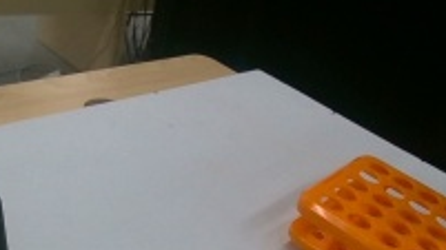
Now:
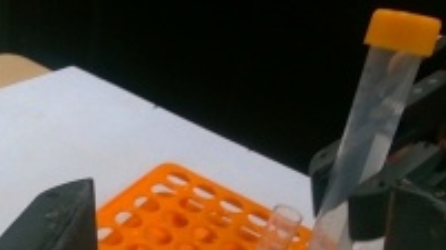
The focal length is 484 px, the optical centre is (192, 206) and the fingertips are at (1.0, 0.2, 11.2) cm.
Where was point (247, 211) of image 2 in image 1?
[442, 204]
